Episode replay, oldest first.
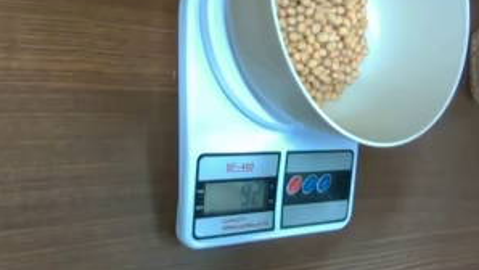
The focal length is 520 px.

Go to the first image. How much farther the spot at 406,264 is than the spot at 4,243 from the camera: 20.3 cm.
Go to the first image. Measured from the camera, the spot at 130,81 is 31.8 cm away.
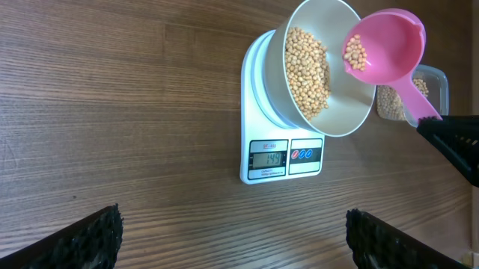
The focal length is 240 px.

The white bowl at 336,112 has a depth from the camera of 34.6 cm.
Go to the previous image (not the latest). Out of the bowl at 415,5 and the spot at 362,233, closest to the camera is the bowl at 415,5.
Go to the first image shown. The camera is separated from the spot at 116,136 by 31.2 cm.
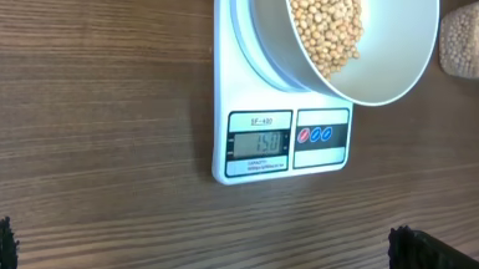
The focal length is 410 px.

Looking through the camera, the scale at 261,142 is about 34.8 cm away.
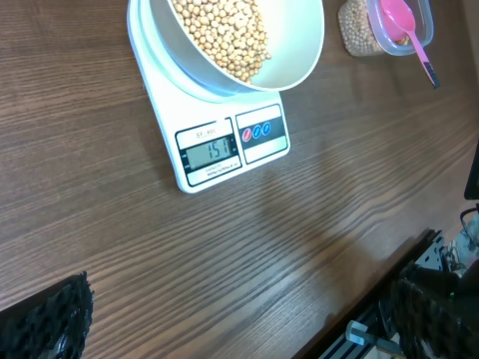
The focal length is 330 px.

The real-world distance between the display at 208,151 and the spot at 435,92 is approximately 56.1 cm.
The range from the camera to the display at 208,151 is 32.4 cm.
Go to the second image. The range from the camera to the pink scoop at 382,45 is 25.0 cm.
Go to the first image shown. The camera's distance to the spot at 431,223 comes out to 49.6 cm.
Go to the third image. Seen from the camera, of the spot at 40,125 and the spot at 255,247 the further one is the spot at 255,247.
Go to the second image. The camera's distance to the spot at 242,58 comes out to 34.1 cm.
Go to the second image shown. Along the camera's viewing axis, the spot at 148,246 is 28.0 cm out.
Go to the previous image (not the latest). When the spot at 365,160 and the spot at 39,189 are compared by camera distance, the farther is the spot at 365,160.
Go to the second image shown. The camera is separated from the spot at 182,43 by 29.8 cm.
